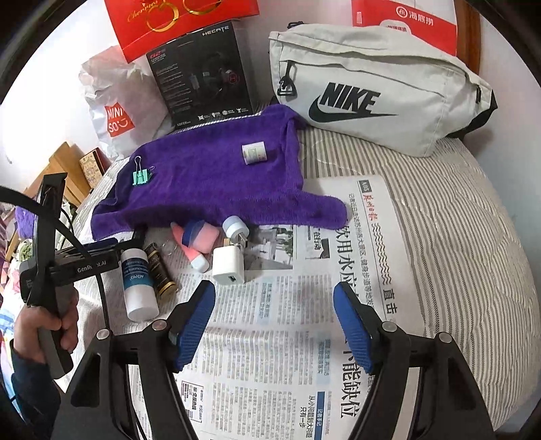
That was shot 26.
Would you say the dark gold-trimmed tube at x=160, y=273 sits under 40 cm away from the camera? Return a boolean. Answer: True
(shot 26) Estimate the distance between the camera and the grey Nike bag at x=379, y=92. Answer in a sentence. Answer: Its depth is about 22.0 cm.
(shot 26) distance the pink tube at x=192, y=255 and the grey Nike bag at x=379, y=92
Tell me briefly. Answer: Roughly 32.5 cm.
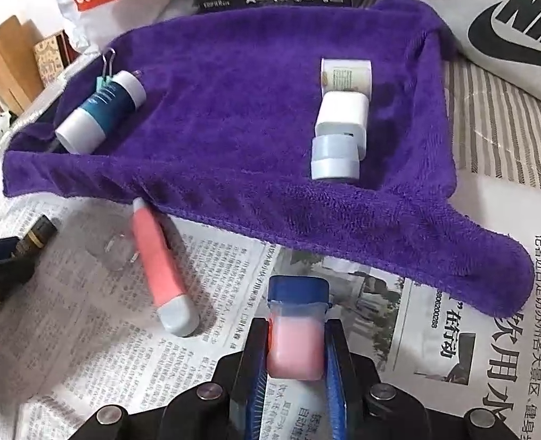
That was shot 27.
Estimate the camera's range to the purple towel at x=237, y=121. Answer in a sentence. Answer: It's roughly 21.3 cm from the lens.
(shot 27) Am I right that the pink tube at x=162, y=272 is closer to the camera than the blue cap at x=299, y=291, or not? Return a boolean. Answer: False
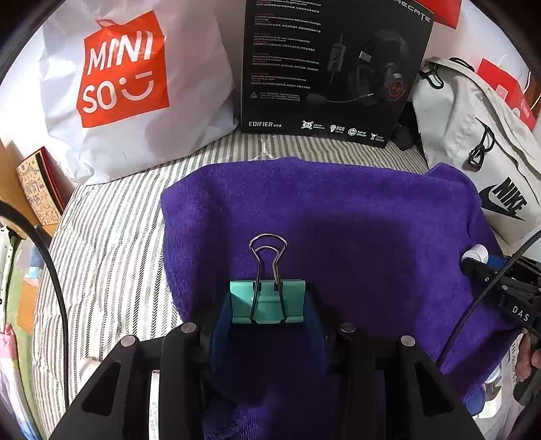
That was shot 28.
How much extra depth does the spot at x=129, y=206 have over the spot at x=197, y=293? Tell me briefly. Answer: Around 6.9 cm deeper.
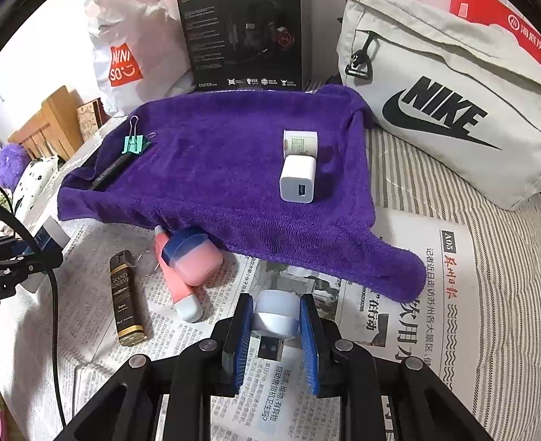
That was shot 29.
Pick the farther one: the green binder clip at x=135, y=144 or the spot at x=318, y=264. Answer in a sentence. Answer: The green binder clip at x=135, y=144 is the more distant one.
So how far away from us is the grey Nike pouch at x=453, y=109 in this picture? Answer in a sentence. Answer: It's 16.6 cm away.
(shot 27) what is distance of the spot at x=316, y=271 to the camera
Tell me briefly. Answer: 14.7 cm, roughly.
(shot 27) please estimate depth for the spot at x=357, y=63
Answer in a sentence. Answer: The spot at x=357, y=63 sits about 18.3 cm away.
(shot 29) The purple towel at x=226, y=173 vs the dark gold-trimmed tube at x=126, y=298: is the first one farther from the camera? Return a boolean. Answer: True
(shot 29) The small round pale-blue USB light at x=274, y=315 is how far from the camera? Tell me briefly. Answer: Maybe 10.0 cm.
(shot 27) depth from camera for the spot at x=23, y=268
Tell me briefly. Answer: Approximately 17.7 cm.
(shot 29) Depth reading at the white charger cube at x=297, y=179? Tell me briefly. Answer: 17.2 cm, roughly.
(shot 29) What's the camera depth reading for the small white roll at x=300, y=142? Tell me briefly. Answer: 20.3 cm or so.
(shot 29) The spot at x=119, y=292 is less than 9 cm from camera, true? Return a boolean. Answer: False
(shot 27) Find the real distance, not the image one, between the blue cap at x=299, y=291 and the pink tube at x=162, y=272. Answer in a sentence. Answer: I'd say 7.4 cm.
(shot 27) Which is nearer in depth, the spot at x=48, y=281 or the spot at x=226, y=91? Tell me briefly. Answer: the spot at x=48, y=281
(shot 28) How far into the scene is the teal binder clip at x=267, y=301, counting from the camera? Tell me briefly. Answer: Depth: 11.0 cm.
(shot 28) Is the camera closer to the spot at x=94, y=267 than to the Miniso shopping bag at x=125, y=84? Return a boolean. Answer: False
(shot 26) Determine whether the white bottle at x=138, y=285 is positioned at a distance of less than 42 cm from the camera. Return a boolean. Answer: True
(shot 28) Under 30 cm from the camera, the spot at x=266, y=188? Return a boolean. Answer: True
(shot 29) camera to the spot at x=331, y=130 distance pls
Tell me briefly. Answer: About 24.8 cm.
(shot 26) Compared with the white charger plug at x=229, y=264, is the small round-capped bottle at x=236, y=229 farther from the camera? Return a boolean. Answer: True
